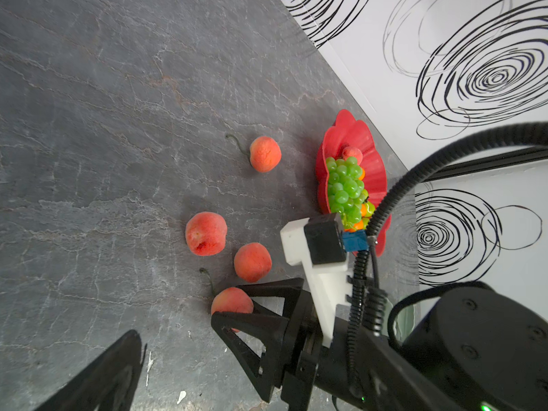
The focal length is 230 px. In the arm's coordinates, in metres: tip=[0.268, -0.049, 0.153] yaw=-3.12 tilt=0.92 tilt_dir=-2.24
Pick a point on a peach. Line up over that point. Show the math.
Peach: pixel (207, 226)
Where the gripper would land: (139, 297)
Gap right in the picture ≈ 0.045 m
Gap up in the picture ≈ 0.059 m
Picture right, in the arm's axes = (cos(yaw), sin(yaw)) = (cos(-3.12), sin(-3.12)) = (-1.000, -0.022)
Picture up, in the arm's axes = (-sin(yaw), cos(yaw)) = (0.022, -1.000)
Move = gap right * picture right + gap up * picture up = 0.045 * (-1.000, -0.022) + 0.059 * (0.022, -1.000) = (-0.044, -0.060) m
Target = tip + move = (0.268, -0.049) + (-0.044, -0.060) = (0.224, -0.109) m
Distance to move = sqrt((-0.044)^2 + (-0.060)^2) = 0.074 m
Lined up to begin with (within 0.02 m)? 0.074 >= 0.02, so no
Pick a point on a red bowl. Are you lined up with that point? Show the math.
Red bowl: pixel (348, 133)
Where the gripper would land: (139, 297)
Gap right in the picture ≈ 0.355 m
Gap up in the picture ≈ 0.253 m
Picture right, in the arm's axes = (cos(yaw), sin(yaw)) = (cos(-3.12), sin(-3.12)) = (-1.000, -0.022)
Picture up, in the arm's axes = (-sin(yaw), cos(yaw)) = (0.022, -1.000)
Move = gap right * picture right + gap up * picture up = 0.355 * (-1.000, -0.022) + 0.253 * (0.022, -1.000) = (-0.349, -0.261) m
Target = tip + move = (0.268, -0.049) + (-0.349, -0.261) = (-0.081, -0.310) m
Distance to move = sqrt((-0.349)^2 + (-0.261)^2) = 0.436 m
Lined up (within 0.02 m)? 0.436 >= 0.02, so no
